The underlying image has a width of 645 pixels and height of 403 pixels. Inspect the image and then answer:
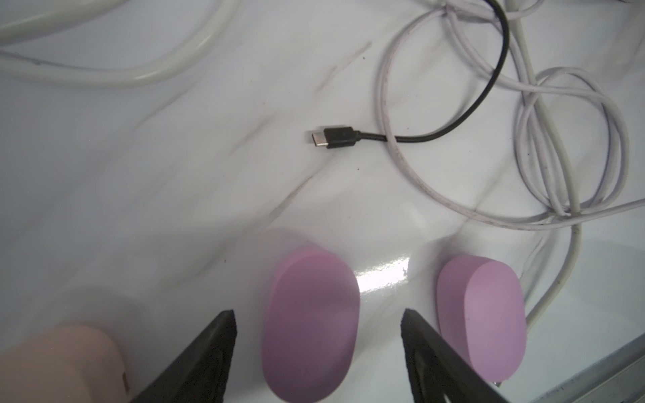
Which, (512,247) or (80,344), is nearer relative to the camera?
(80,344)

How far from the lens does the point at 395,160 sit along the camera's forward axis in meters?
0.13

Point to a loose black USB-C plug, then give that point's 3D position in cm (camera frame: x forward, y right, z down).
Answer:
[331,137], at (11.9, 0.6, -2.9)

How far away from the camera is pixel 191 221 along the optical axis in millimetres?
106

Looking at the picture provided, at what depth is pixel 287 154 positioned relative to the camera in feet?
0.39

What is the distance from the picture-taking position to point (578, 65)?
0.17m

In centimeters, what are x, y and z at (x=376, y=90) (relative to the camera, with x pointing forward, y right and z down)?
(13.1, 3.3, -5.8)

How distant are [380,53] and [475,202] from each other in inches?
4.17

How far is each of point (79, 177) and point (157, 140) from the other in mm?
33

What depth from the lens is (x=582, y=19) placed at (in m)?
0.18

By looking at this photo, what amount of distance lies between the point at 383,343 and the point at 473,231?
0.284 feet

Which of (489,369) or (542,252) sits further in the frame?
(542,252)

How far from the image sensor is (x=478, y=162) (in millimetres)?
148

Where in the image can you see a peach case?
(58,363)

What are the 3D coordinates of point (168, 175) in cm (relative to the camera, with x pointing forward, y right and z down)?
(10.5, -7.0, -0.9)

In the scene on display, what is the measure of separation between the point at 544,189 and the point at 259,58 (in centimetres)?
20.7

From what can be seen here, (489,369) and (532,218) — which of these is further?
(532,218)

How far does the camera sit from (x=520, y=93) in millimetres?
159

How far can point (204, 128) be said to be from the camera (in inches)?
4.28
